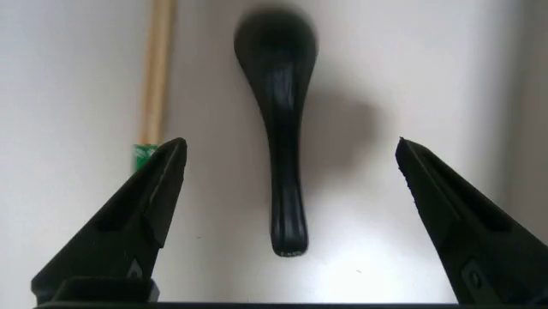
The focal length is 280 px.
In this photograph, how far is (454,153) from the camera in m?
0.184

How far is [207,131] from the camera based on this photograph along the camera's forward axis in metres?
0.182

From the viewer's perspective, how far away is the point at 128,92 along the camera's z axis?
178 mm

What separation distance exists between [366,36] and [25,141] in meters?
0.229

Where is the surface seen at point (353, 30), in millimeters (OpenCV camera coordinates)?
(50, -79, 176)

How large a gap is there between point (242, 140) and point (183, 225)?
68 mm

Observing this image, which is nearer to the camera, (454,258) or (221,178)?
(454,258)

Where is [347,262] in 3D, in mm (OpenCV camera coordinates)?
(50, 72, 188)

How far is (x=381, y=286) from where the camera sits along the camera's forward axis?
0.189 metres

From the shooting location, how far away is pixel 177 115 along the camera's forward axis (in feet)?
0.594

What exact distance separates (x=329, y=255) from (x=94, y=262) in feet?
0.489

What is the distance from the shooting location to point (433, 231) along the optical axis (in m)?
0.103

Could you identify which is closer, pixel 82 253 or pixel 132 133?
pixel 82 253

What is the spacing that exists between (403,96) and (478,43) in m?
0.056

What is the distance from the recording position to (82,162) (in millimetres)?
182

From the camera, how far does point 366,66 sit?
17.9 centimetres
